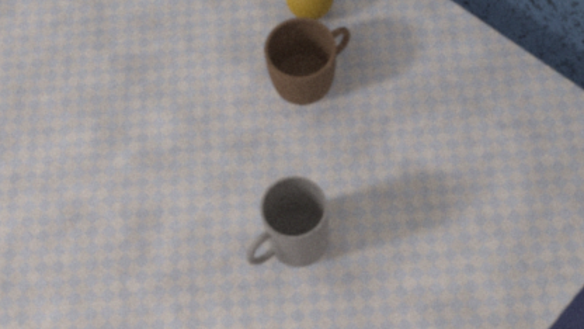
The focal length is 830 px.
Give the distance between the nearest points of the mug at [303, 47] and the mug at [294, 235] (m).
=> 0.146 metres
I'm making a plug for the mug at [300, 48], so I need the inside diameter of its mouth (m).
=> 0.084 metres
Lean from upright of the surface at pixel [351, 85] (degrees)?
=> 90 degrees
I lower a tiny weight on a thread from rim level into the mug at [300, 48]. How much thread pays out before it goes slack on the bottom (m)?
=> 0.073 metres
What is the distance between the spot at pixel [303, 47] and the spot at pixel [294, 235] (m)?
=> 0.269 metres
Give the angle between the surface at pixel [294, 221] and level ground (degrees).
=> 1 degree
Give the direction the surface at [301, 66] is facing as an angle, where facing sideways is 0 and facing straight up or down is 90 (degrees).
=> 90 degrees
